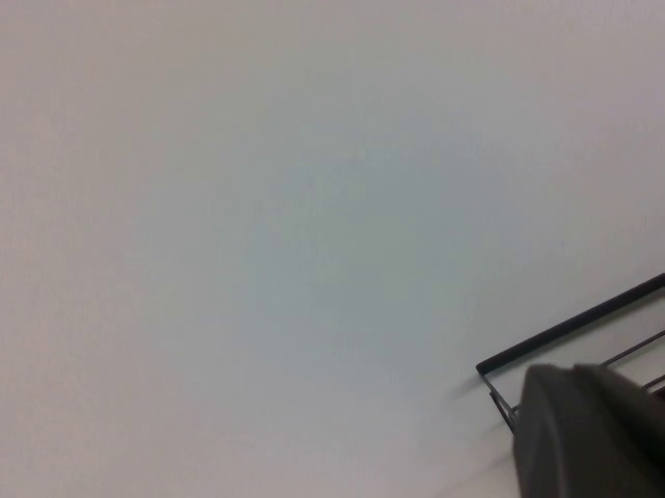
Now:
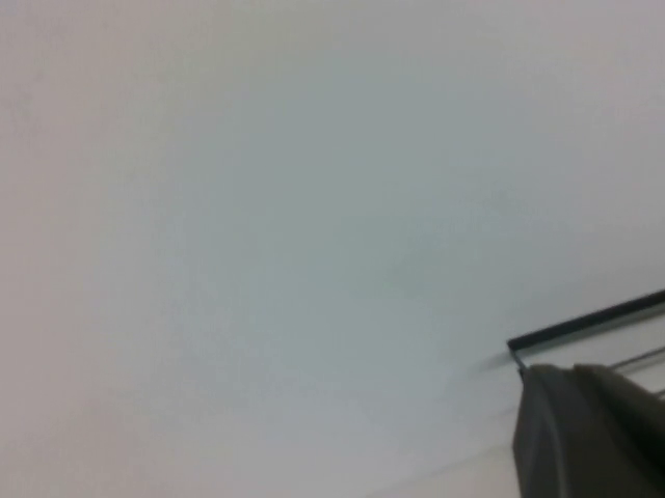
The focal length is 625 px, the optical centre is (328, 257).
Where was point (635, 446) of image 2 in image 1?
on the gripper
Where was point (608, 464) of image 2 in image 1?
on the gripper
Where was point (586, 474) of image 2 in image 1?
on the gripper
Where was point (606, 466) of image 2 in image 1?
on the gripper
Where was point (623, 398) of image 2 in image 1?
on the gripper
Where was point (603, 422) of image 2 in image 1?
on the gripper
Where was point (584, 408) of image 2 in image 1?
on the gripper
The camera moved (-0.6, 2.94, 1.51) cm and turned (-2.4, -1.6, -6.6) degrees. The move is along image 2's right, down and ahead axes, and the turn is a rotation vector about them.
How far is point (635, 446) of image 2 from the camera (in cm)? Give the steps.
In image 1: it moves with the camera, so can't triangulate
Depth by eye ~ 8.5 cm
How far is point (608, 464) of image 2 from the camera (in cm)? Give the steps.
In image 1: it moves with the camera, so can't triangulate
Depth by eye ~ 7.7 cm
